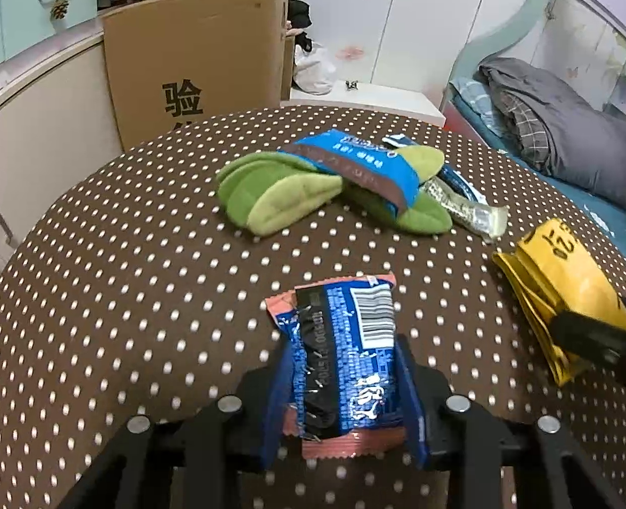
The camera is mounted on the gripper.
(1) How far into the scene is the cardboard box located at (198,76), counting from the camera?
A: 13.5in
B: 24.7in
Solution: B
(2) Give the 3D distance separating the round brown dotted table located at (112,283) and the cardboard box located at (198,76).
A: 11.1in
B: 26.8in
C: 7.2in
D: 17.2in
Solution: B
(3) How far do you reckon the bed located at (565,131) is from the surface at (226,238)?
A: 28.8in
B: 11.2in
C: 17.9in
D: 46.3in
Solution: D
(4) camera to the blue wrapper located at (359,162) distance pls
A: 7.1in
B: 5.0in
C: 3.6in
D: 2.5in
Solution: A
